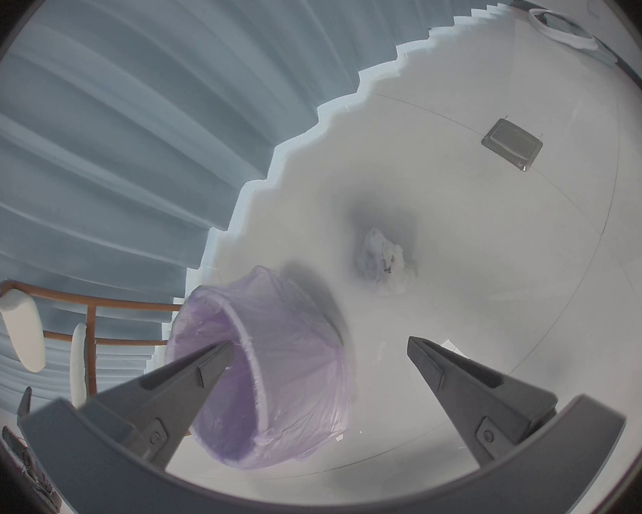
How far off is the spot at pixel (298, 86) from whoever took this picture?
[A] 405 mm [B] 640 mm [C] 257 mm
[A] 405 mm
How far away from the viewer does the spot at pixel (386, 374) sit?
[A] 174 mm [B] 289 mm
[B] 289 mm
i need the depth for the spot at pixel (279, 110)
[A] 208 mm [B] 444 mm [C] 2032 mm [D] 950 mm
[B] 444 mm
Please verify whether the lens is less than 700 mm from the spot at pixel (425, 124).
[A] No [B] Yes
[B] Yes
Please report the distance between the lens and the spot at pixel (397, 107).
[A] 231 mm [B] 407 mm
[B] 407 mm
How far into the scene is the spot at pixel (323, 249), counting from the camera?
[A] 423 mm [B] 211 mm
[A] 423 mm
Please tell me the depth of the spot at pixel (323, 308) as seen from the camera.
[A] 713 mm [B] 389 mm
[B] 389 mm
